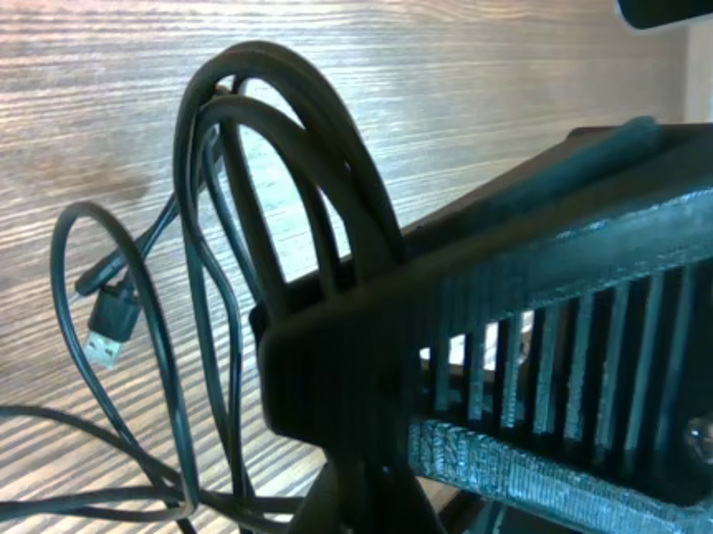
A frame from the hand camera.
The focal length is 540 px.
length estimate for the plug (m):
0.03
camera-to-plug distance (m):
0.20
